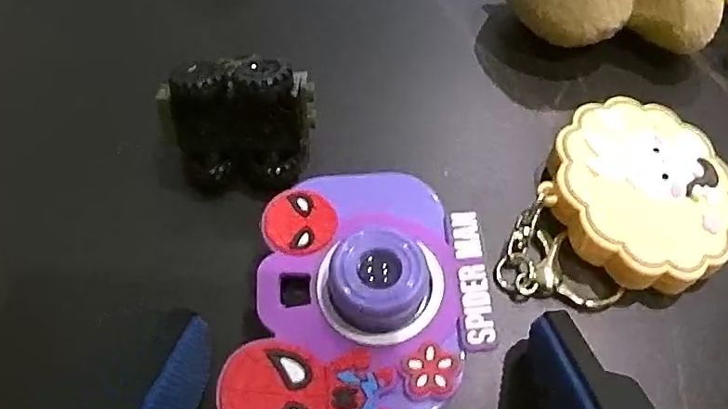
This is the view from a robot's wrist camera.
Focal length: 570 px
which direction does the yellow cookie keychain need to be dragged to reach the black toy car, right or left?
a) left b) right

a

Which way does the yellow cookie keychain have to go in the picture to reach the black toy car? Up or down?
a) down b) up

b

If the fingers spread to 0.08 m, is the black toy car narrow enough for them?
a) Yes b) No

a

